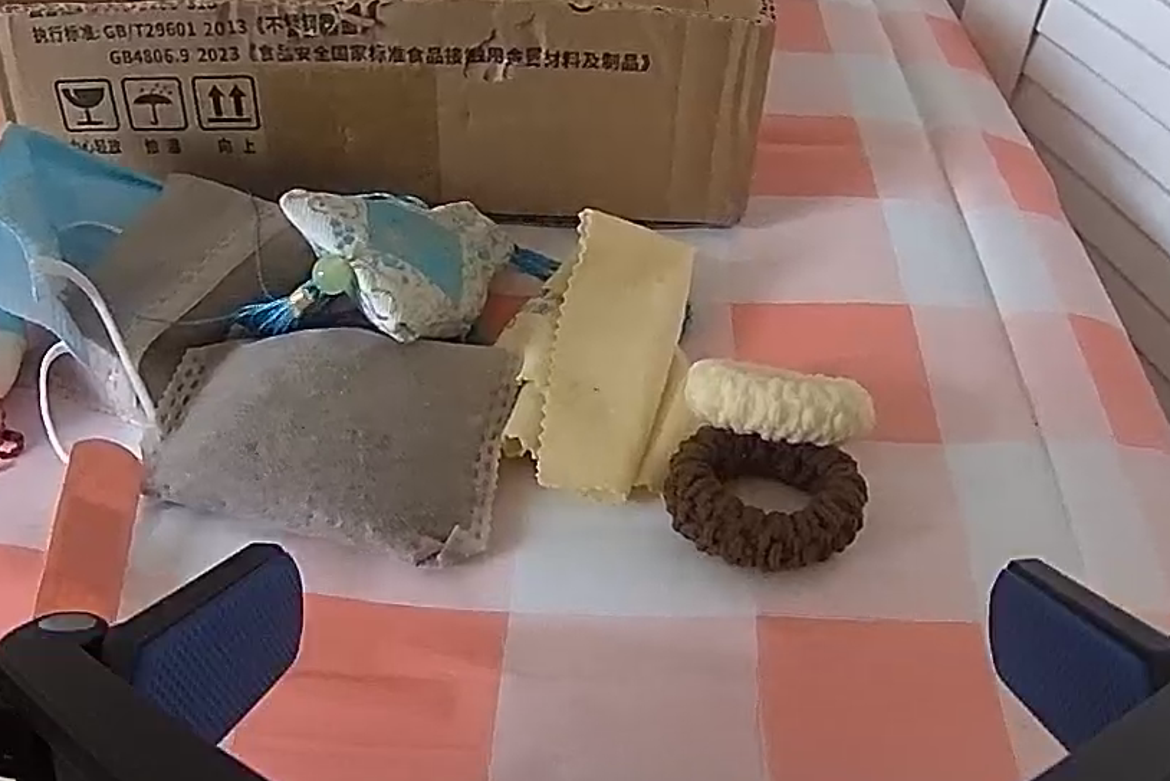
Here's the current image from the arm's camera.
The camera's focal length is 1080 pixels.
Question: To bring the brown scrunchie horizontally closer to the grey pouch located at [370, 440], is moving it leftward in the image the wrong way?
Answer: no

Question: With pixel x increasing to the right, is the grey pouch's x-coordinate minus the image centre's x negative or positive?
Answer: negative

